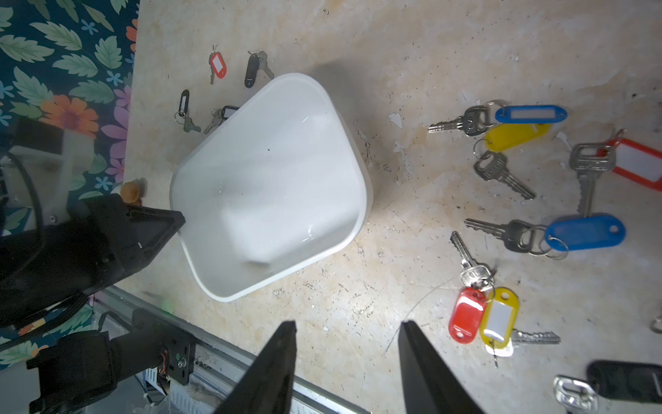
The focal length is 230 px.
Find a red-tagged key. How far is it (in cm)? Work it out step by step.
Position in the image: (472, 302)
Edges: (458, 342), (475, 290)
Size in pixels = √((475 − 458)² + (342 − 290)²) = 55 px
Physical size ≈ 4.8 cm
Depth = focal length × physical size / size in pixels = 230 × 4.8 / 55 = 20.1 cm
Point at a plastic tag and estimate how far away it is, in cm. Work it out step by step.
Position in the image: (594, 232)
Edges: (583, 218), (587, 248)
Size in pixels = √((587 − 583)² + (248 − 218)²) = 30 px
Physical size ≈ 2.2 cm
Depth = focal length × physical size / size in pixels = 230 × 2.2 / 30 = 16.9 cm
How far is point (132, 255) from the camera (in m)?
0.192
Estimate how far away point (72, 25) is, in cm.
48.6
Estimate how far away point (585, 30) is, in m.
0.184
